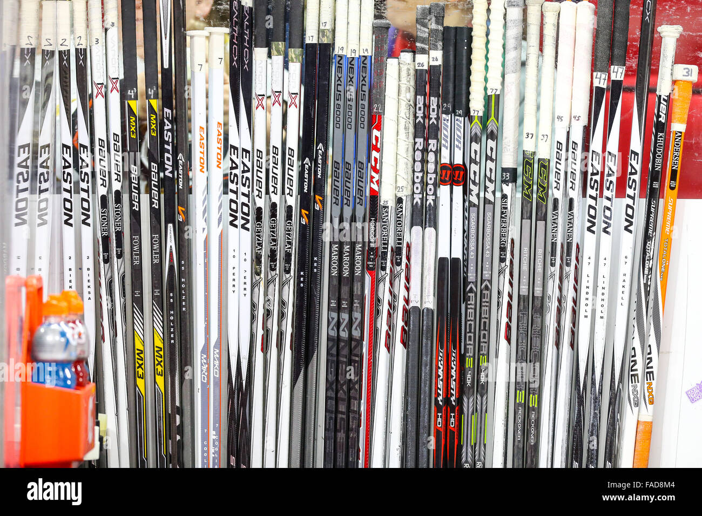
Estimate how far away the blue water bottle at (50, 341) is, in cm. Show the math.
Edges: (54, 295), (52, 386)
Actual size ~ 24.5 cm
Size in pixels = sqrt((54 - 52)**2 + (386 - 295)**2) = 91 px
Focal length ~ 560 px
Distance = focal length * actual size / size in pixels = 560 * 24.5 / 91 = 150.8 cm
